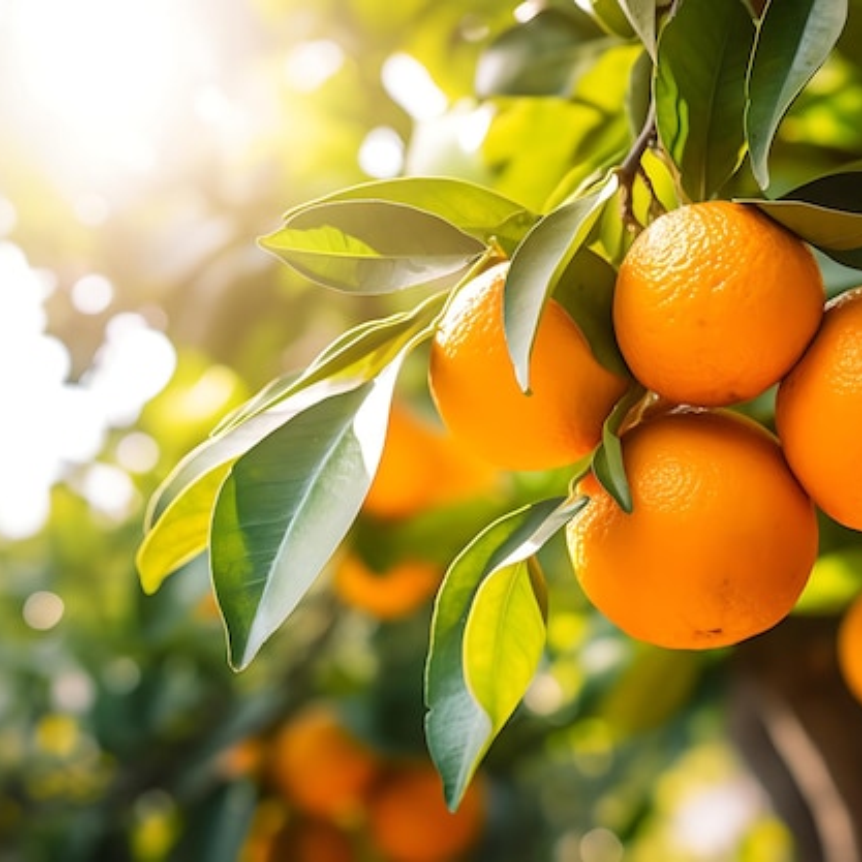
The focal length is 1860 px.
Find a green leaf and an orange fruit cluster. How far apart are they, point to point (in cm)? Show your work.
Green leaf: pixel (451, 625), depth ≈ 56.1 cm
Orange fruit cluster: pixel (707, 466), depth ≈ 54.5 cm
Difference in the image plane ≈ 9.0 cm
Depth difference = 56.1 - 54.5 = 1.6 cm
Straight-line distance = √(difference in the image plane² + depth difference²) = √(9.0² + 1.6²) = 9.1 cm
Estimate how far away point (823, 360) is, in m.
0.555
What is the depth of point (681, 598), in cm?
54.4
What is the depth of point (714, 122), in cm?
58.3
